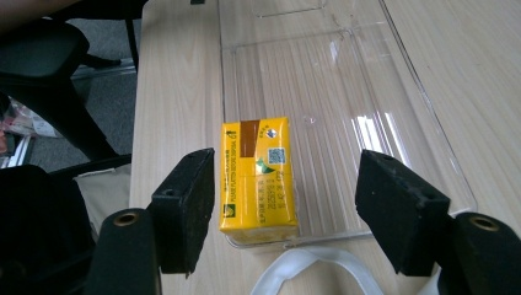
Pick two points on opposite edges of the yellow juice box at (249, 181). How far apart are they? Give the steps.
True span ≈ 3.7 cm
Edge pixels: (221, 184), (291, 178)
Span in the image = √((291 - 221)² + (184 - 178)²) = 70 px
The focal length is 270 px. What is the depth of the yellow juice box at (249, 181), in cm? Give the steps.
Depth = focal length · true span / span in the image = 270 · 3.7 / 70 = 14.3 cm
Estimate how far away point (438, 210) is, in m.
0.06
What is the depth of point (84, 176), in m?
0.39
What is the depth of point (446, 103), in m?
0.28
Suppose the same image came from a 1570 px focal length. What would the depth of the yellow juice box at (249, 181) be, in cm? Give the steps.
Depth = focal length · true span / span in the image = 1570 · 3.7 / 70 = 83.0 cm
